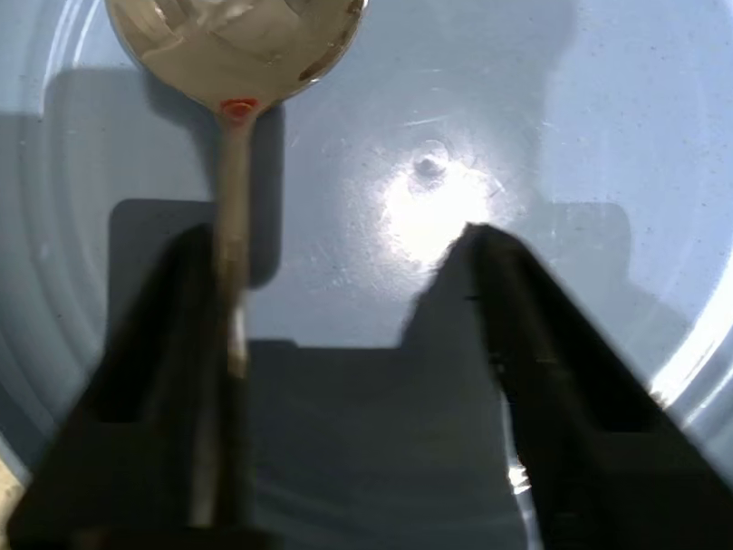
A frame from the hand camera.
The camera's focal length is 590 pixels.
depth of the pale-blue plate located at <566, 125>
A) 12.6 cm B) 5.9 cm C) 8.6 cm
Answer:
A)
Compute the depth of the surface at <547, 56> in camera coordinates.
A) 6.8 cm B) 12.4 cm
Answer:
B)
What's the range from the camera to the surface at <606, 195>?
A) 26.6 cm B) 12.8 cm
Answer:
B)
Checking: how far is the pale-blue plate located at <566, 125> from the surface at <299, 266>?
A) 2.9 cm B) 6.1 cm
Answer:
B)
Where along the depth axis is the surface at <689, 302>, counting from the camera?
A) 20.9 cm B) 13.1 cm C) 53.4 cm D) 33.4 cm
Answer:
B)
